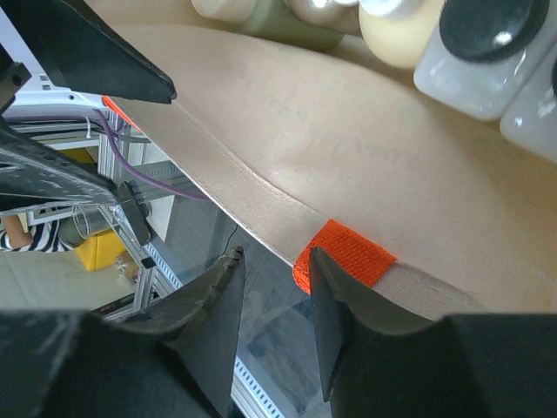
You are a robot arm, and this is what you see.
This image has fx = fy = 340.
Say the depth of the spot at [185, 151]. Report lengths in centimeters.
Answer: ~20.5 cm
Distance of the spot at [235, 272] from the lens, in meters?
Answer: ~0.112 m
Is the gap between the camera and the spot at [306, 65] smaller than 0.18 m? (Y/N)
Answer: N
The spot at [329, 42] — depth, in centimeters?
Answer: ~31.8 cm
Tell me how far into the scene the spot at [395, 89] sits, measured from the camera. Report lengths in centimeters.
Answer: ~21.4 cm
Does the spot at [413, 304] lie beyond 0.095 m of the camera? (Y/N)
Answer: Y
